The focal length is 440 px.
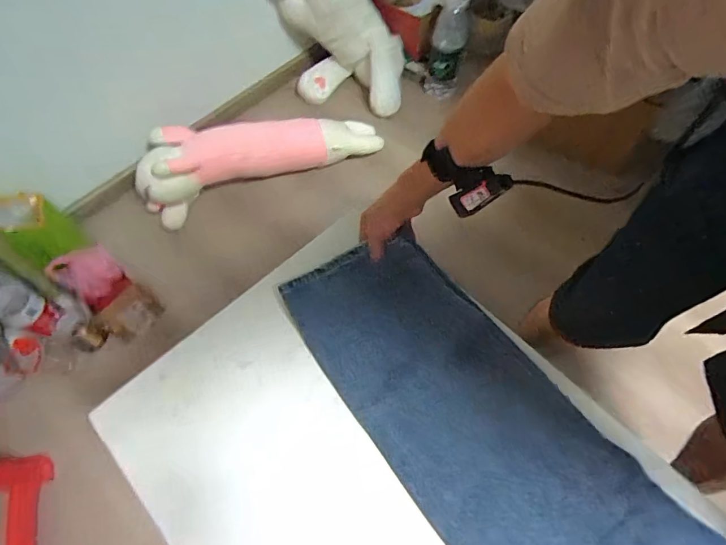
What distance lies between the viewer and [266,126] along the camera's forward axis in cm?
123.8

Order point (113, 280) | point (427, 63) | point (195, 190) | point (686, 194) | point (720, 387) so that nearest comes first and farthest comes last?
point (686, 194) → point (720, 387) → point (113, 280) → point (195, 190) → point (427, 63)

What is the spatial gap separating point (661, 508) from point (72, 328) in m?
1.13

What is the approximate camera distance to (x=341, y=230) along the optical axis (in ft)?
2.31

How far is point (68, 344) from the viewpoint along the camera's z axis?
985mm

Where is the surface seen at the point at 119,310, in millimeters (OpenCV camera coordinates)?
(-573, 90, 1028)

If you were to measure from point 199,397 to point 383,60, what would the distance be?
1.29 metres

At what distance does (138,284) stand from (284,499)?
26.92 inches

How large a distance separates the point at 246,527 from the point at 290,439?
0.11 metres

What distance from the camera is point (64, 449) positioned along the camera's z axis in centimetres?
93.4

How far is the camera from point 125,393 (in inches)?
21.83

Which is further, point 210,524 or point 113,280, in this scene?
point 113,280

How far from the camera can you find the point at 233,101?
4.628 feet

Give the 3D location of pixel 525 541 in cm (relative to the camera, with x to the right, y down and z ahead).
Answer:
(17.8, 29.5, 47.7)

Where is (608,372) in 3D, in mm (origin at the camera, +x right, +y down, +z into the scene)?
(525, 213, 933)

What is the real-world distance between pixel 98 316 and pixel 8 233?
0.25m

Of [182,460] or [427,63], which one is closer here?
[182,460]

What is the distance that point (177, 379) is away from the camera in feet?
1.88

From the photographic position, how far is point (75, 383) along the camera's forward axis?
38.85 inches

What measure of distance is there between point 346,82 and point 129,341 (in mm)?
1116

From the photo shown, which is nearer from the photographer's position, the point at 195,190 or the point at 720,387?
the point at 720,387

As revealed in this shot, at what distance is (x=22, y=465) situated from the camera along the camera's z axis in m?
0.88

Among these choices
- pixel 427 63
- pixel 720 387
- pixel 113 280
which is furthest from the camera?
pixel 427 63
